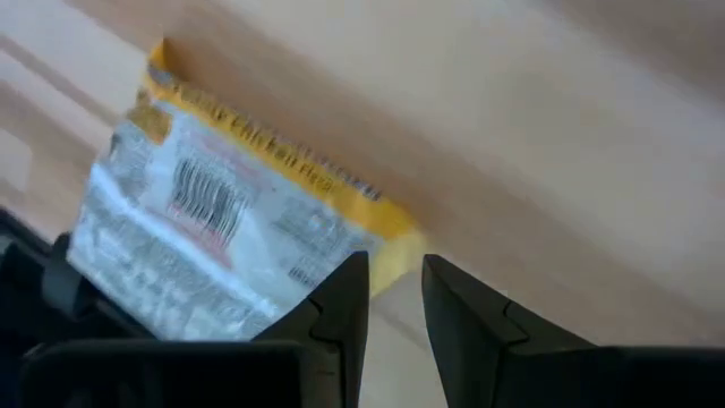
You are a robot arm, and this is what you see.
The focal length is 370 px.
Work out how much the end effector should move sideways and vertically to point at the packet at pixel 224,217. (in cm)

6.1 centimetres to the left and 0.4 centimetres up, roughly.

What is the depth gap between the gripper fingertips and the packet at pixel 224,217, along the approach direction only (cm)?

3.0 centimetres ahead.

